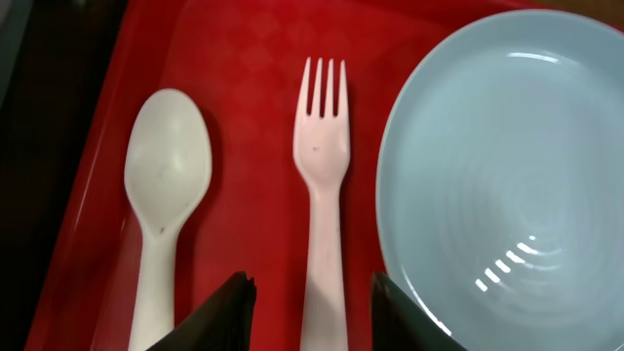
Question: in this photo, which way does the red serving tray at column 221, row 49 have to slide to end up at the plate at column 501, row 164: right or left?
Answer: Right

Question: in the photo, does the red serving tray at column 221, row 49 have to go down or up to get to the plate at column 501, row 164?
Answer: Down

